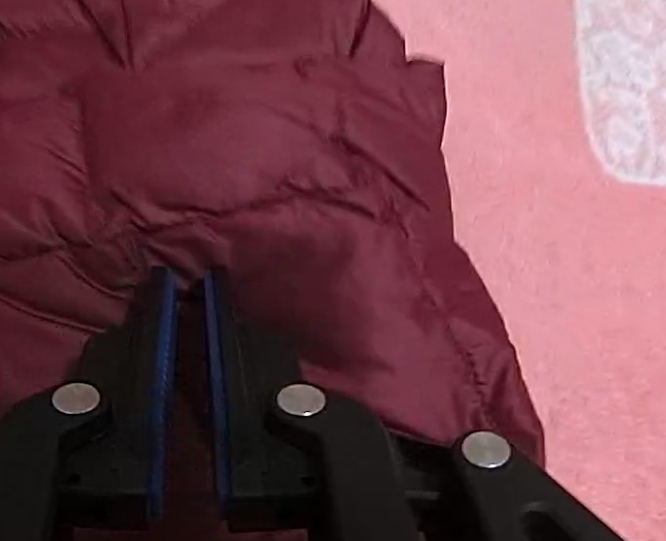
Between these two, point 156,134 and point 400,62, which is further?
point 400,62

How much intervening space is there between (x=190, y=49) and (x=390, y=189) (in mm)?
71

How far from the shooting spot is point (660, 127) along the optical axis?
220 millimetres

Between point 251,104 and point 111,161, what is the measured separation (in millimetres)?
38

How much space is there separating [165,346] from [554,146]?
0.16 metres

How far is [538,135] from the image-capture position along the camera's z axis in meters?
0.20

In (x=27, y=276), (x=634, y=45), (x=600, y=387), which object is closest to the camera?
(x=27, y=276)

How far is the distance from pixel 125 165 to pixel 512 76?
0.15 metres

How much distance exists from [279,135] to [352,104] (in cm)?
2.4

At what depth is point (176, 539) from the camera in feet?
0.37

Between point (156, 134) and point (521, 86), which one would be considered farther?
point (521, 86)

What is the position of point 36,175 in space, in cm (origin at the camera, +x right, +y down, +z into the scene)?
(-7.0, -2.1, 12.9)

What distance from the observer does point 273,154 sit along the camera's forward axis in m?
0.14

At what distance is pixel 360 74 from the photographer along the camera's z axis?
0.16 metres

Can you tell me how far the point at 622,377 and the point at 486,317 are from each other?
6.6 centimetres

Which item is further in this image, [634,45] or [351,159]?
[634,45]

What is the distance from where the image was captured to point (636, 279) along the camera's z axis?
7.34 inches

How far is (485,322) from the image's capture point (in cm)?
14.1

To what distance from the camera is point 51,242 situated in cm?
12.6

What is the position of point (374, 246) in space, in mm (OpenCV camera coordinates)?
(9, -5, 134)

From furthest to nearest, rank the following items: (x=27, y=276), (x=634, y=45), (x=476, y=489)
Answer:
(x=634, y=45) → (x=27, y=276) → (x=476, y=489)

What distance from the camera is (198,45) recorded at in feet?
0.53

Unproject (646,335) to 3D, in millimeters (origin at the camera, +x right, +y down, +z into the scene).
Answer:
(104, 27, 178)
